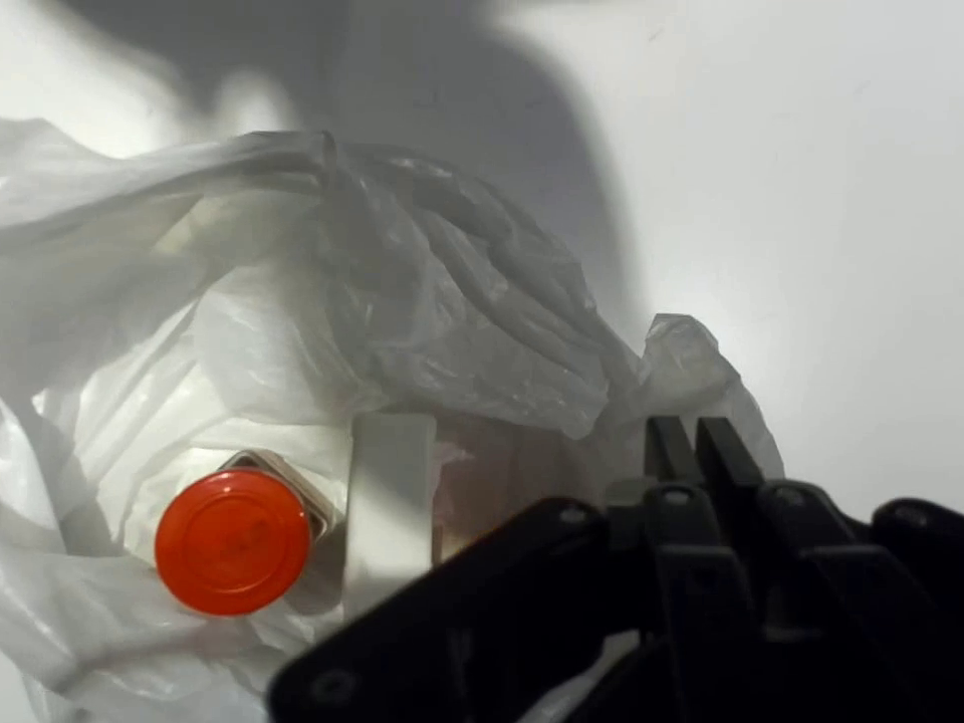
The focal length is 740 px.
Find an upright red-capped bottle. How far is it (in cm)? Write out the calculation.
Pixel: (233, 543)
Opposite edges: (188, 486), (291, 588)
Apparent size = sqrt((291 - 188)**2 + (588 - 486)**2) = 145 px
Actual size ~ 4.4 cm
Depth = focal length * actual size / apparent size = 740 * 4.4 / 145 = 22.5 cm
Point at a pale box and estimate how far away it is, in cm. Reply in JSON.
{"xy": [389, 492], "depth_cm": 29.2}
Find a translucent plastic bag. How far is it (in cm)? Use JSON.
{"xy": [477, 311], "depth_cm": 30.7}
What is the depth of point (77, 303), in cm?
28.8
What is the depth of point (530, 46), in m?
0.379
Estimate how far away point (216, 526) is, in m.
0.221
